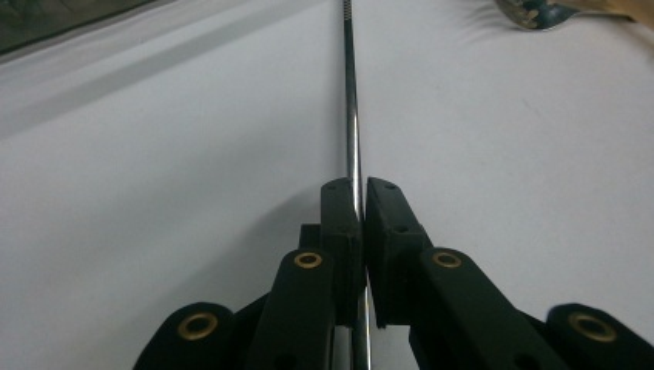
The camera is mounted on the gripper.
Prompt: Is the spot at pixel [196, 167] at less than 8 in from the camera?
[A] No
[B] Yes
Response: B

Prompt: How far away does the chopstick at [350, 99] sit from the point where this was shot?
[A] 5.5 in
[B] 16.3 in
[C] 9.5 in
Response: A

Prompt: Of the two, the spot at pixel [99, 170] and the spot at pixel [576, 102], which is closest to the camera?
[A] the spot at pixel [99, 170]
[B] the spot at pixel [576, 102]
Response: A

